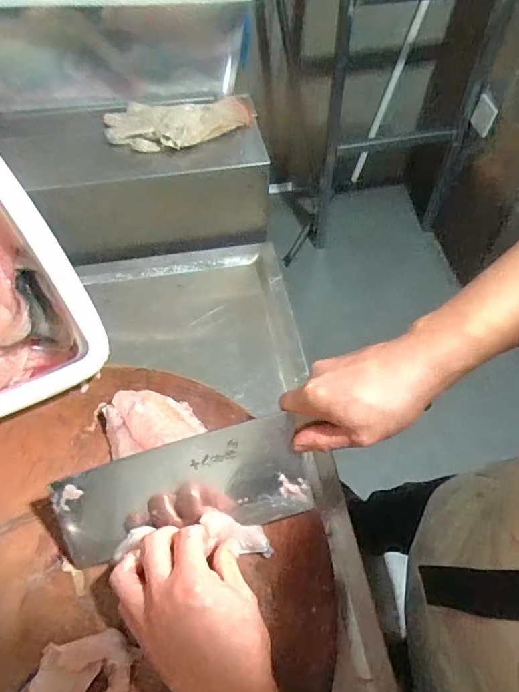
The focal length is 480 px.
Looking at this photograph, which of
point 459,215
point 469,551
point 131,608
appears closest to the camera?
point 131,608

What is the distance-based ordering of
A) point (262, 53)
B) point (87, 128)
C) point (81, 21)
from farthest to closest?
point (262, 53) > point (87, 128) > point (81, 21)

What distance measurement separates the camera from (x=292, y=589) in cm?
39.9

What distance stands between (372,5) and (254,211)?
39.60 inches

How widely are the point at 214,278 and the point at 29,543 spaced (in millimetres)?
405

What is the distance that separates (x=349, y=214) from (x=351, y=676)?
1.767 meters

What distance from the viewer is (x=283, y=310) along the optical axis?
66.1 cm

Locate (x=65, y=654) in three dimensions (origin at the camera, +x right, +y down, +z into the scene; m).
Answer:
(-0.147, 0.233, 0.361)

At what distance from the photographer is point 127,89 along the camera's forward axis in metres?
0.660

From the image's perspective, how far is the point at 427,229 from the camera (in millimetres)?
1915

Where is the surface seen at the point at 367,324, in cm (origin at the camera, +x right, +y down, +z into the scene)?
(43.2, -8.4, 194.0)

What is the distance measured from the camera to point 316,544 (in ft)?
1.358

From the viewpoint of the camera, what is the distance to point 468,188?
1.710m

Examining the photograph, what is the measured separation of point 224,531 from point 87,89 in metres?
0.595

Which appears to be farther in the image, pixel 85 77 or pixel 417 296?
pixel 417 296

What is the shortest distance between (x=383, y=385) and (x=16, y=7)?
22.38 inches

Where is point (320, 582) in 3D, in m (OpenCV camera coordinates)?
(0.051, 0.198, 0.404)

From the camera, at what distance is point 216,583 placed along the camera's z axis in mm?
338

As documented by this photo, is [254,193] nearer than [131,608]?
No

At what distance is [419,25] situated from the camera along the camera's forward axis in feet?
4.971

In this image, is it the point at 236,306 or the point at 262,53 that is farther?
the point at 262,53

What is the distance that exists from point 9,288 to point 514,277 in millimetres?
467

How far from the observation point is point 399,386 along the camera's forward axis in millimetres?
353
